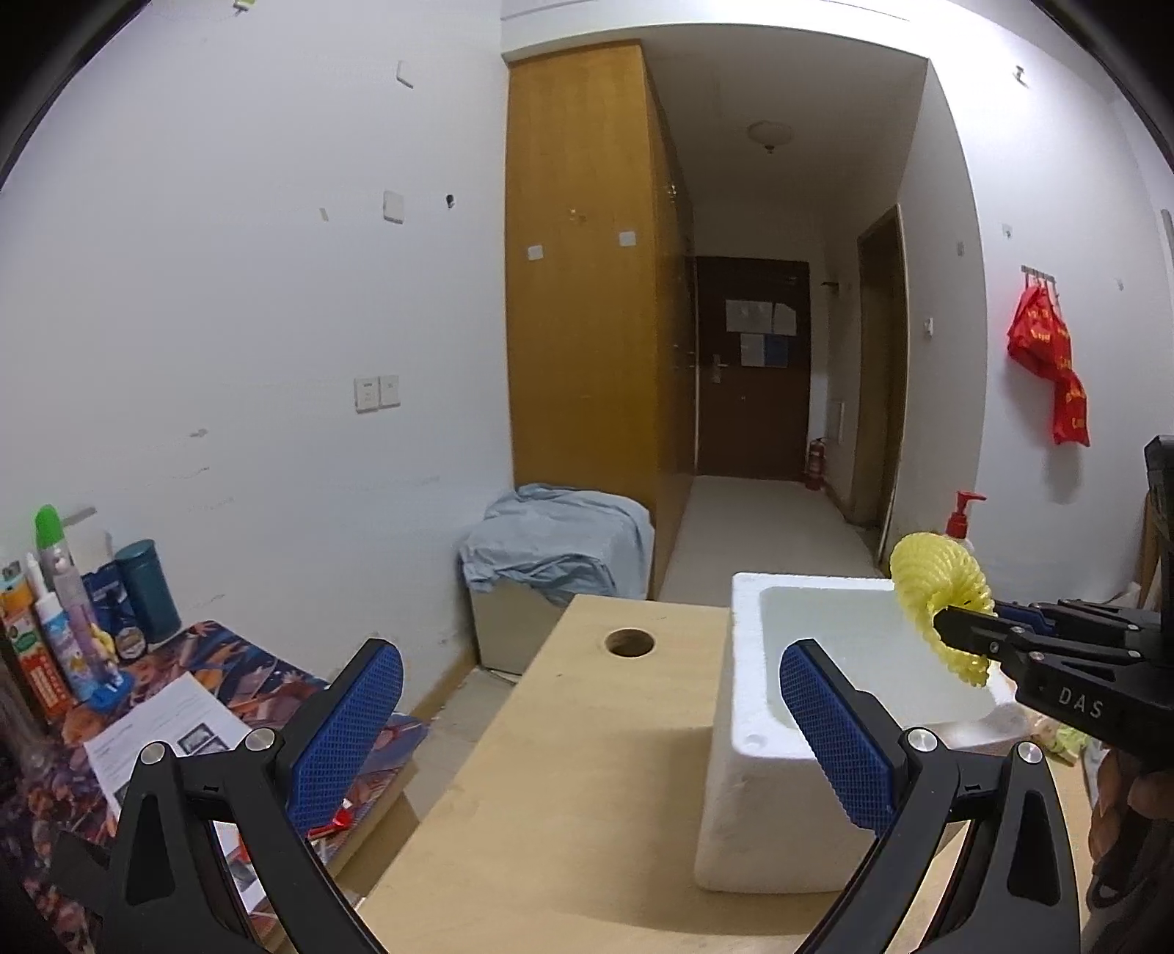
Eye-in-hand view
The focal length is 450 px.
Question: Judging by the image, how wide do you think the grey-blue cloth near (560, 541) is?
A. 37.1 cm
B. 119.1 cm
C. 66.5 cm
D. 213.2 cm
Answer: C

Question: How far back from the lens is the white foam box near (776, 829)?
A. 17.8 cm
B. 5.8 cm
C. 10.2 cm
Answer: A

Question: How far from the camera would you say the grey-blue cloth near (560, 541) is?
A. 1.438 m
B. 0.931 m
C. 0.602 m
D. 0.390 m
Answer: A

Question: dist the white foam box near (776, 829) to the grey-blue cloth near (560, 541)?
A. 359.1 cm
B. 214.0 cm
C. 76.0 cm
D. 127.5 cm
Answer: D

